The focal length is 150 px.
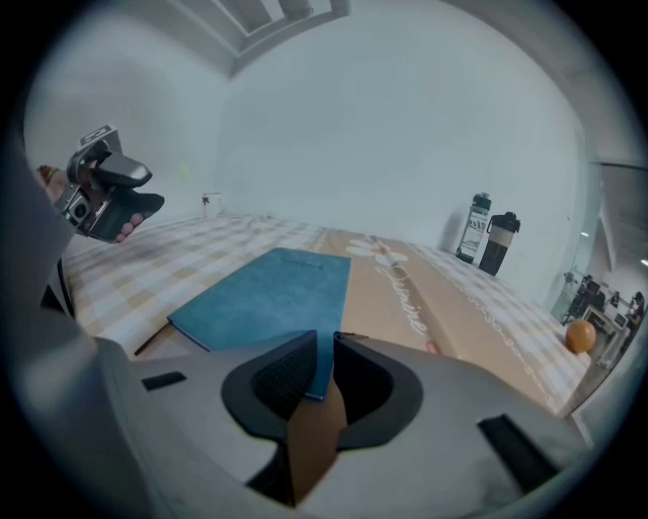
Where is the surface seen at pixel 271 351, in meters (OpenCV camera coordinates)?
(-0.028, 0.052, 0.072)

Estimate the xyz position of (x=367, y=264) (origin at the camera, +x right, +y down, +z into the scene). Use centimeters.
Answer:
(8.5, 1.7, 29.4)

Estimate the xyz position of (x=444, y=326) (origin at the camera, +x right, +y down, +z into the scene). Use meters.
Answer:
(0.141, 0.083, 0.140)

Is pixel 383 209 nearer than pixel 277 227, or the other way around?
pixel 277 227

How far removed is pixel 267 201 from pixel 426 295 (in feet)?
2.009

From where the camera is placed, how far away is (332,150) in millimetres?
490

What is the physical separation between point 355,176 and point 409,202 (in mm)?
221

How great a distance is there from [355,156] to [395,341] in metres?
0.566

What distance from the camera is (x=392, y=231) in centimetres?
55.3

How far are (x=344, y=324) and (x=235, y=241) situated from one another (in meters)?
0.288

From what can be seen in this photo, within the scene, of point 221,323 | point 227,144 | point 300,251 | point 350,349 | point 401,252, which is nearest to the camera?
point 350,349

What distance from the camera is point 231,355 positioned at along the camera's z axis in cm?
6.1

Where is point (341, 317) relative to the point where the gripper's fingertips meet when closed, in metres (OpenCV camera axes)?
(0.024, 0.006, 0.031)

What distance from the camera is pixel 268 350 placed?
0.073 metres

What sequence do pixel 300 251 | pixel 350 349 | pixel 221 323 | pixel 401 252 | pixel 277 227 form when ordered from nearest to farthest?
pixel 350 349 < pixel 221 323 < pixel 300 251 < pixel 401 252 < pixel 277 227

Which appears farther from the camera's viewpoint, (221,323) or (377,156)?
(377,156)

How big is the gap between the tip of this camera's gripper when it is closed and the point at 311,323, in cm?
2.3

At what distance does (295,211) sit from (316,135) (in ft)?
0.989

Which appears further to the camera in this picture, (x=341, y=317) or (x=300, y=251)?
(x=300, y=251)

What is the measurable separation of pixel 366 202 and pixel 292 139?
37.2 centimetres

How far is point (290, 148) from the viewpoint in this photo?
1.661 feet

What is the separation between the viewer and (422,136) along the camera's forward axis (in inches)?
16.54

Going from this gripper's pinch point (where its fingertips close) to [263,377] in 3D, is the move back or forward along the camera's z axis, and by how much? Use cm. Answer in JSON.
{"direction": "back", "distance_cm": 5.3}

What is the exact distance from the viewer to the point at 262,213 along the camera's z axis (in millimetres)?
604

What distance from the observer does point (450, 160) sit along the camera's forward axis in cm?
42.9

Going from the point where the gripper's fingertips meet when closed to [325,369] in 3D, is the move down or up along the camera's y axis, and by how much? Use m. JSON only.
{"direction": "down", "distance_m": 0.032}

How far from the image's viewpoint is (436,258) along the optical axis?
1.321 feet
